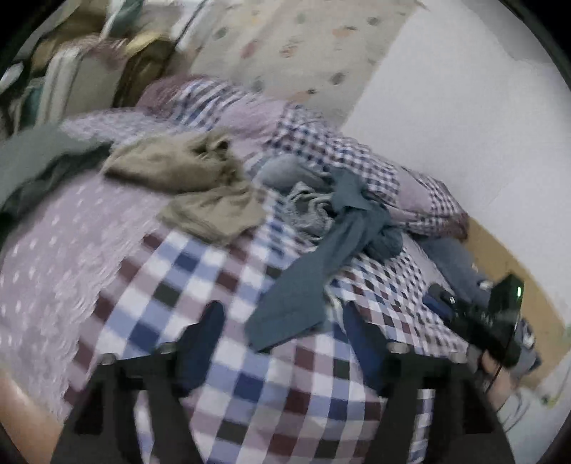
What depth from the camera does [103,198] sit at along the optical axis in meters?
0.218

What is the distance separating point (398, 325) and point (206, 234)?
31.5cm

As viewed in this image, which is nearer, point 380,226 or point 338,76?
point 380,226

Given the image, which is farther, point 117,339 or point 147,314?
point 147,314

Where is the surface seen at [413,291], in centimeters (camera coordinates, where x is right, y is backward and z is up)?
(34.3, -49.0, -11.3)

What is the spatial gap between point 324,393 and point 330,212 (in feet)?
1.179

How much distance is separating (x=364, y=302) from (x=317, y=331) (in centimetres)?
11.3

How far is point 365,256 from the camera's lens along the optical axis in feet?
1.618

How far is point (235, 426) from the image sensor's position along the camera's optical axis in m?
0.135

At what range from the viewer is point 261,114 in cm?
77.5

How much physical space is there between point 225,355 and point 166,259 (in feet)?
0.385

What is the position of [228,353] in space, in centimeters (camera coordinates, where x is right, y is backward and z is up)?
(-4.7, -17.5, -9.3)

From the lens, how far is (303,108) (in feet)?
3.112

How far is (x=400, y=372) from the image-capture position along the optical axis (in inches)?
2.62

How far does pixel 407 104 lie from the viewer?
3.458 ft

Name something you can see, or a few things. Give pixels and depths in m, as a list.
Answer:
- checked bed (249,392): 0.159 m

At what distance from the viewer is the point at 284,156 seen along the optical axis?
0.542 metres

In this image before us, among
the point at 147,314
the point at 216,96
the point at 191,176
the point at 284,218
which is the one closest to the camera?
the point at 147,314
